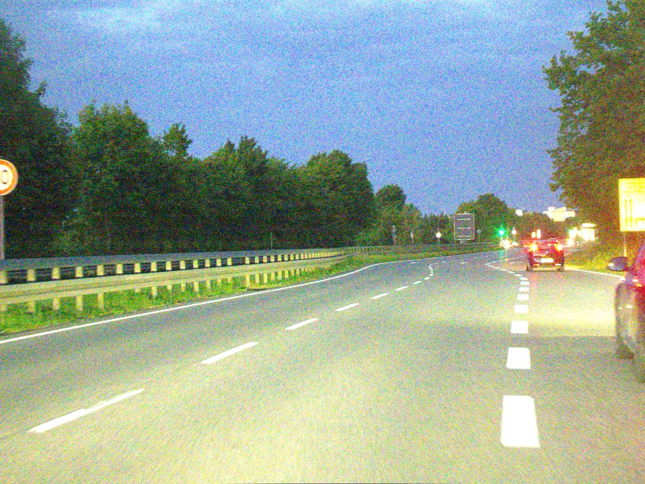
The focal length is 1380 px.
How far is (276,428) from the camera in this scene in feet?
35.8

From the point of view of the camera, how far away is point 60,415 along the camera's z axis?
11.8 m

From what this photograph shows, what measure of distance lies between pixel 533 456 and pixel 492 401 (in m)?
3.14

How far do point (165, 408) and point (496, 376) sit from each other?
173 inches

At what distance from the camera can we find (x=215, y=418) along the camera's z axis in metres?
11.5

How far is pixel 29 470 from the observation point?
9010 mm

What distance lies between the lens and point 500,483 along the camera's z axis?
27.8ft

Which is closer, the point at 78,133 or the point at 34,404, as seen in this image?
the point at 34,404

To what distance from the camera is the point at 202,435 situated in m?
10.5

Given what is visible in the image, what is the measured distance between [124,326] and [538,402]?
38.0ft

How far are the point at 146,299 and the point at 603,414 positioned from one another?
1893cm

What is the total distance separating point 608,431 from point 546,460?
1.59 meters

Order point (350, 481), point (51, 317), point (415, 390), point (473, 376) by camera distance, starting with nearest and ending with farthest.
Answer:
point (350, 481), point (415, 390), point (473, 376), point (51, 317)

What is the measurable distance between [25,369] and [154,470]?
23.8ft

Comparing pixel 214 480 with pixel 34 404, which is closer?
pixel 214 480

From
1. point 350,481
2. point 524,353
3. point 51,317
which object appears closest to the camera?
point 350,481

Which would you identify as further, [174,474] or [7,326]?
[7,326]

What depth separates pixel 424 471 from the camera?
895 centimetres

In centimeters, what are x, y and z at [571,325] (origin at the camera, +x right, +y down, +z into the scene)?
(420, 139, 2325)

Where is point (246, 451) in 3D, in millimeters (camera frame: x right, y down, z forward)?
(-539, 1466, 9727)

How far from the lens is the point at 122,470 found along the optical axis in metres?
8.93

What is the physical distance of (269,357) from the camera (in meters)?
17.2

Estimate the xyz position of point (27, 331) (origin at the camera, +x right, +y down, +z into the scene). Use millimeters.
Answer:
(-4622, 1395, 21690)
